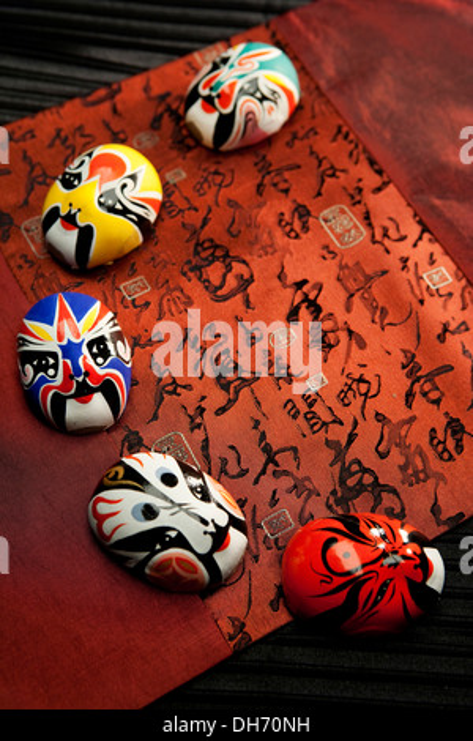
Q1. How far is the mask with black eyebrow seen at [167, 522] from me, looking through this camera in cm?
A1. 35.2

Q2. What is the Euclidean distance between the mask with black eyebrow seen at [167, 522] and the glossy ceramic mask seen at [361, 573] in cm?
A2. 6.4

Q3. Can you tell how far the glossy ceramic mask seen at [361, 573] is from the camera in cm?
A3. 35.0

Q4. Estimate how far from the lens the mask with gold trim seen at [101, 207] is. I need it in cm.
A4. 39.3

Q5. Out of the surface at [104, 49] and the surface at [242, 465], which one is the farther away?
A5. surface at [104, 49]

